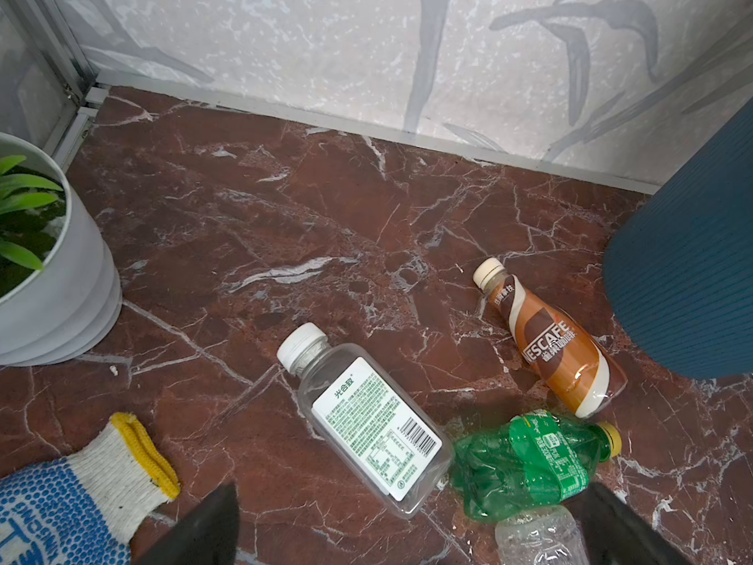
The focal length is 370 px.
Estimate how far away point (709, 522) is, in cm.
35.4
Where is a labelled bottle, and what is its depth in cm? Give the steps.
Position in the image: (359, 409)
Edge pixels: (288, 335), (433, 488)
Apparent span = √((433 − 288)² + (488 − 335)²) = 211 px
Real span ≈ 15.7 cm
Distance = focal length × real span ÷ apparent span = 370 × 15.7 ÷ 211 = 27.5 cm
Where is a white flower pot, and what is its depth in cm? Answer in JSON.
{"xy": [53, 317], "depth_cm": 22.9}
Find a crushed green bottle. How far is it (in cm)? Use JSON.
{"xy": [526, 463], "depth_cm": 29.9}
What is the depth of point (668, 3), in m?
0.367
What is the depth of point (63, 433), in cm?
27.2
